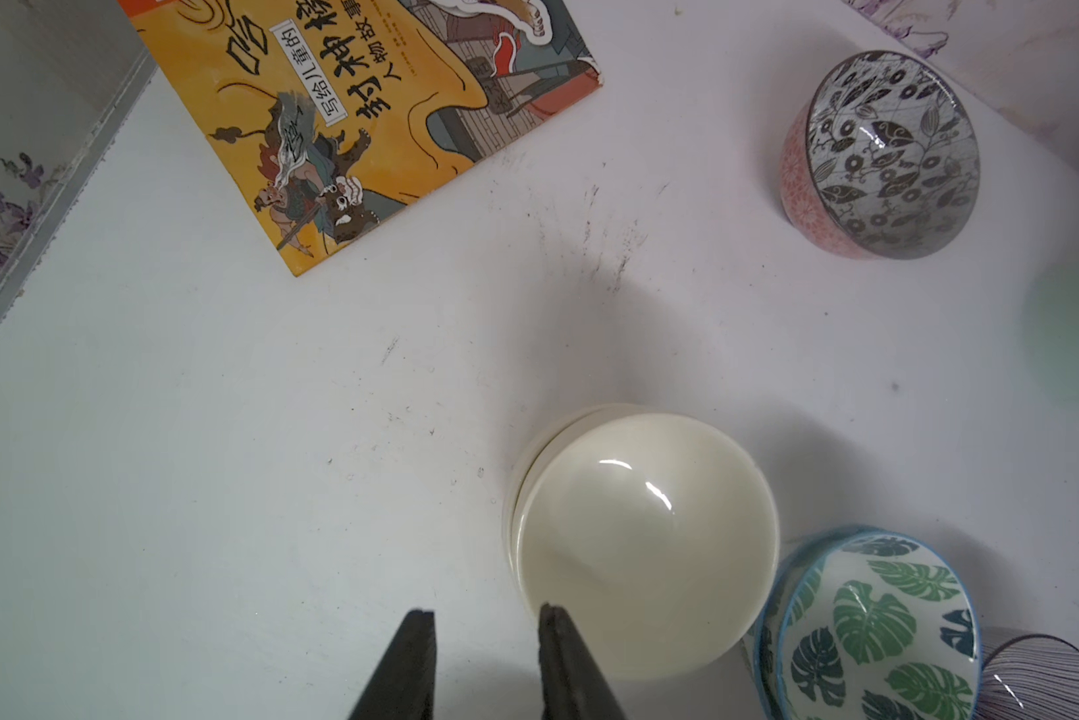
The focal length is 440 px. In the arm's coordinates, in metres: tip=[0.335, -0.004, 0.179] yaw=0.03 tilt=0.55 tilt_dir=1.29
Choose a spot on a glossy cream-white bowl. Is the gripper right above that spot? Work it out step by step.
Glossy cream-white bowl: pixel (644, 519)
Spot straight below the gripper: (437, 486)
Gap right in the picture: about 0.109 m
Gap up in the picture: about -0.014 m
Picture right, in the arm's axes = (cos(yaw), sin(yaw)) = (cos(0.03), sin(0.03)) = (1.000, 0.030)
Picture up, in the arm's axes = (-sin(yaw), cos(yaw)) = (-0.030, 1.000)
Move = gap right * picture right + gap up * picture up = 0.109 * (1.000, 0.030) + (-0.014) * (-0.030, 1.000) = (0.109, -0.011) m
Goal = tip + move = (0.335, -0.004) + (0.109, -0.011) = (0.444, -0.015) m
Length of the move = sqrt(0.109^2 + (-0.011)^2) = 0.110 m
Lined up (within 0.02 m)? 0.110 >= 0.02, so no
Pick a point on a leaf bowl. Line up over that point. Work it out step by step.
Leaf bowl: pixel (876, 659)
Spot straight below the gripper: (437, 486)
Gap right in the picture: about 0.255 m
Gap up in the picture: about -0.098 m
Picture right, in the arm's axes = (cos(yaw), sin(yaw)) = (cos(0.03), sin(0.03)) = (1.000, 0.030)
Picture up, in the arm's axes = (-sin(yaw), cos(yaw)) = (-0.030, 1.000)
Move = gap right * picture right + gap up * picture up = 0.255 * (1.000, 0.030) + (-0.098) * (-0.030, 1.000) = (0.258, -0.090) m
Goal = tip + move = (0.335, -0.004) + (0.258, -0.090) = (0.593, -0.094) m
Length of the move = sqrt(0.258^2 + (-0.090)^2) = 0.273 m
Lined up before moving (within 0.02 m)? 0.273 >= 0.02, so no
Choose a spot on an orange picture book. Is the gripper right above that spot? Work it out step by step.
Orange picture book: pixel (349, 93)
Spot straight below the gripper: (437, 486)
Gap right in the picture: about -0.052 m
Gap up in the picture: about 0.214 m
Picture right, in the arm's axes = (cos(yaw), sin(yaw)) = (cos(0.03), sin(0.03)) = (1.000, 0.030)
Picture up, in the arm's axes = (-sin(yaw), cos(yaw)) = (-0.030, 1.000)
Move = gap right * picture right + gap up * picture up = -0.052 * (1.000, 0.030) + 0.214 * (-0.030, 1.000) = (-0.058, 0.212) m
Goal = tip + move = (0.335, -0.004) + (-0.058, 0.212) = (0.277, 0.208) m
Length of the move = sqrt((-0.058)^2 + 0.212^2) = 0.220 m
Lined up (within 0.02 m)? 0.220 >= 0.02, so no
